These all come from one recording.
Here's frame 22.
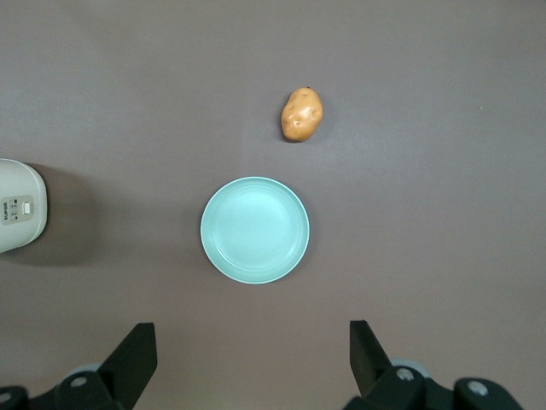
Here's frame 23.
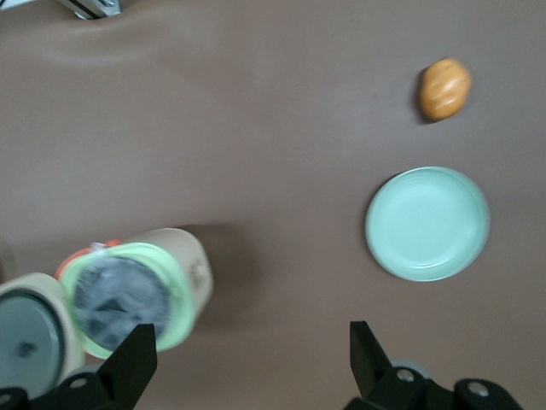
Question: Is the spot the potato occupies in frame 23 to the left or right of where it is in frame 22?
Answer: right

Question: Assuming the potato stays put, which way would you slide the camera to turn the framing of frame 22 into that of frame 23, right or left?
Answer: left

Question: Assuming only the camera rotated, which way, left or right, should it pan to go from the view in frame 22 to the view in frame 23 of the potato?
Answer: left

